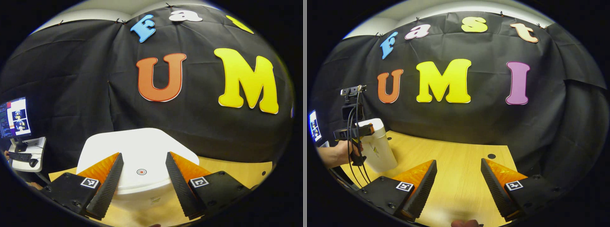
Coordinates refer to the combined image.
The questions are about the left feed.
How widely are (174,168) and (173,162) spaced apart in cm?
1.2

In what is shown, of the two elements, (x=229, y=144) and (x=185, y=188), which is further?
(x=229, y=144)

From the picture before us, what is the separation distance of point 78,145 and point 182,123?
82.3 centimetres

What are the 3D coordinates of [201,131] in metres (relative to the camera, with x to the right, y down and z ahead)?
(0.216, 0.087, 0.388)

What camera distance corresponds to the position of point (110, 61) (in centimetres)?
63.3

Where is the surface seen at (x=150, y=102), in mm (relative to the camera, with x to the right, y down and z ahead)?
(-7, -66, 523)

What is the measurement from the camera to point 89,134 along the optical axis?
682 mm

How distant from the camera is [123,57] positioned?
1.928 ft

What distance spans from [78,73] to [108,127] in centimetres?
54.1

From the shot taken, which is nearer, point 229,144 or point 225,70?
point 225,70

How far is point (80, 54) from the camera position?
482mm

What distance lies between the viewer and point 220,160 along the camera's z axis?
0.388 metres

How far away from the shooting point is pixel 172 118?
46.4cm

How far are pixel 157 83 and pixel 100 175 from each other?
482mm

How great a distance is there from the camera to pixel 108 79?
67.1 cm

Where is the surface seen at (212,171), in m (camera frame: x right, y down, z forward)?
(0.284, 0.300, 0.329)

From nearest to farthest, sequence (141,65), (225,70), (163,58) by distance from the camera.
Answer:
(225,70)
(163,58)
(141,65)

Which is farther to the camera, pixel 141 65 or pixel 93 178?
pixel 141 65

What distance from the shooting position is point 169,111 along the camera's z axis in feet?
1.530

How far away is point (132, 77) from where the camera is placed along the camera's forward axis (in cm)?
57.7

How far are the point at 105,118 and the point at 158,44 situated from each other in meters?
0.690

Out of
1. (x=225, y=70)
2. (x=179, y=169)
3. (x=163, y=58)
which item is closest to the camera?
(x=179, y=169)
